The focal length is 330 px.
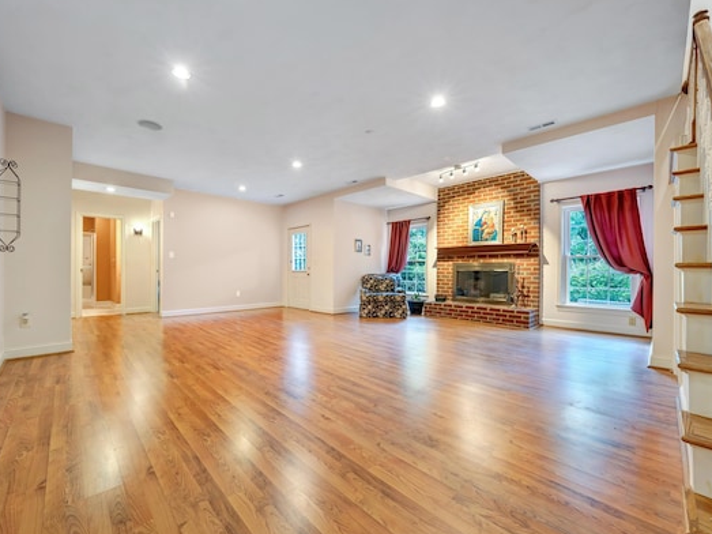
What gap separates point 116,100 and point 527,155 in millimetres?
4736

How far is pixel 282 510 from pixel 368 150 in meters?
4.21

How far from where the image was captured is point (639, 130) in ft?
12.4

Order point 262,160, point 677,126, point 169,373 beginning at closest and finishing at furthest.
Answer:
point 169,373
point 677,126
point 262,160

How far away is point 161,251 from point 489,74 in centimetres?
590

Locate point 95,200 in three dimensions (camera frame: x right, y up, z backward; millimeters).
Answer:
(-5073, 1276, -5989)

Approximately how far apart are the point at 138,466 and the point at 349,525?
103cm

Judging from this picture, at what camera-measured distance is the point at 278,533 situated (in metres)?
1.12

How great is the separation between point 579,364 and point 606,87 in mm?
2568

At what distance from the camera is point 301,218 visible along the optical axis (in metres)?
7.50

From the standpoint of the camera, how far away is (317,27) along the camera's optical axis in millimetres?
2244

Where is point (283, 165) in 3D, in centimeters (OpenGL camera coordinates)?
(-115, 156, -503)

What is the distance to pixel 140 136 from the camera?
3.79 metres

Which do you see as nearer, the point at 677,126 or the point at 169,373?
the point at 169,373

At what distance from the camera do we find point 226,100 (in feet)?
10.1

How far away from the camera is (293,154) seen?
459 cm

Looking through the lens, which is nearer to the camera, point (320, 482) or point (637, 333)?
point (320, 482)

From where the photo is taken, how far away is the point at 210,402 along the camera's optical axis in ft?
7.16

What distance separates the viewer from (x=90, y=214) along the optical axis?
5.90 m

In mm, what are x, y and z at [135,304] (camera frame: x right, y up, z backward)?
(-4601, -782, -6422)

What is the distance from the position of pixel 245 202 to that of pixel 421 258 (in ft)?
13.5

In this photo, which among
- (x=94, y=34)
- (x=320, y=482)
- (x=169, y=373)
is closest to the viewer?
(x=320, y=482)

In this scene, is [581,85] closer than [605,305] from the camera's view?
Yes
